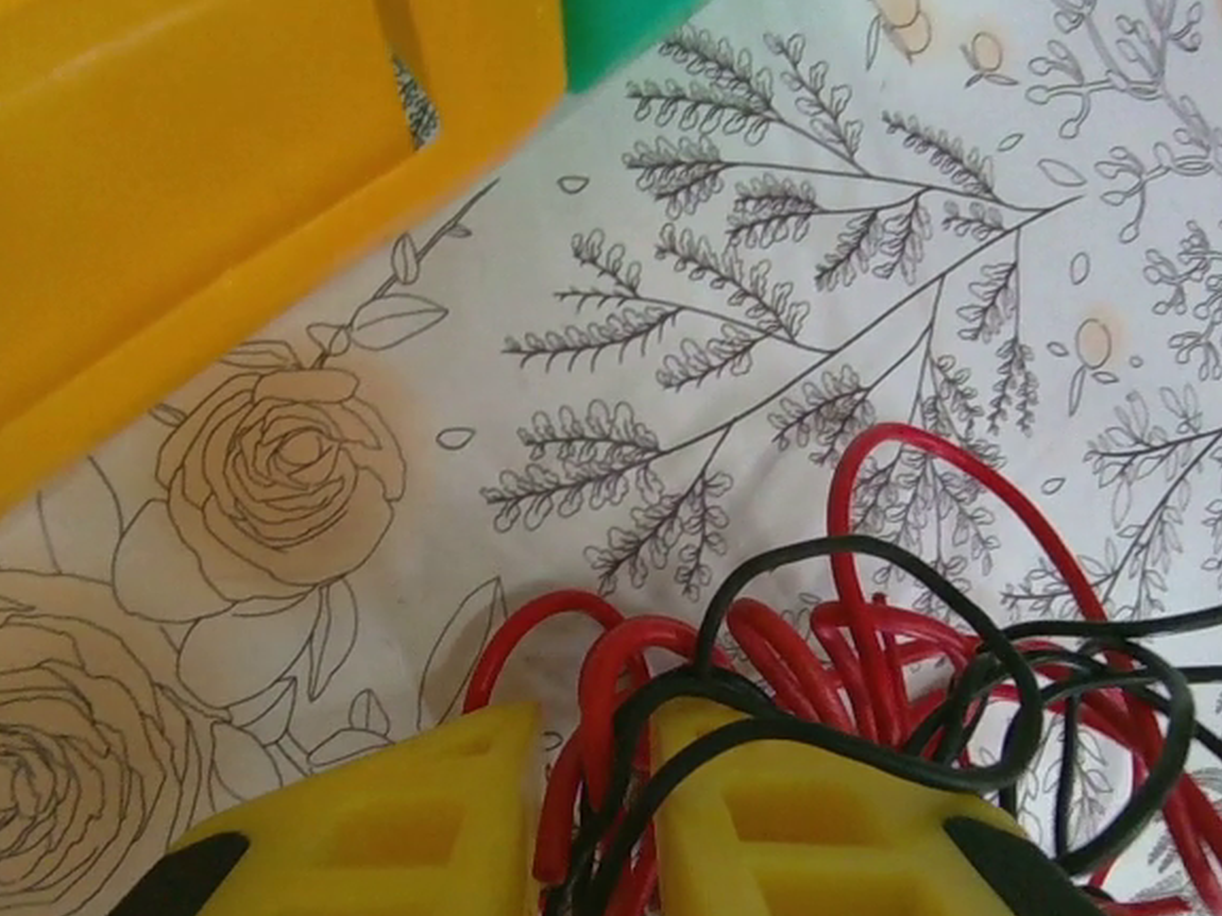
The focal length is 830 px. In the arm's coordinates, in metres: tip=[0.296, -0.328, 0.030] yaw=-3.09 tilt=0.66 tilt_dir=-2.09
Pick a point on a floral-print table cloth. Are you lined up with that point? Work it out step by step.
Floral-print table cloth: pixel (927, 179)
Spot straight below the gripper: (594, 737)
Error right in the picture ≈ 0.065 m
Error up in the picture ≈ 0.079 m
Picture right, in the arm's axes = (cos(yaw), sin(yaw)) = (cos(-3.09), sin(-3.09)) = (-0.999, -0.052)
Picture up, in the arm's axes = (-sin(yaw), cos(yaw)) = (0.052, -0.999)
Move = error right · picture right + error up · picture up = 0.065 · (-0.999, -0.052) + 0.079 · (0.052, -0.999) = (-0.061, -0.082) m
Goal = tip + move = (0.296, -0.328) + (-0.061, -0.082) = (0.235, -0.410) m
Length of the move = √((-0.061)² + (-0.082)²) = 0.102 m
Lined up (within 0.02 m)? 0.102 ≥ 0.02, so no
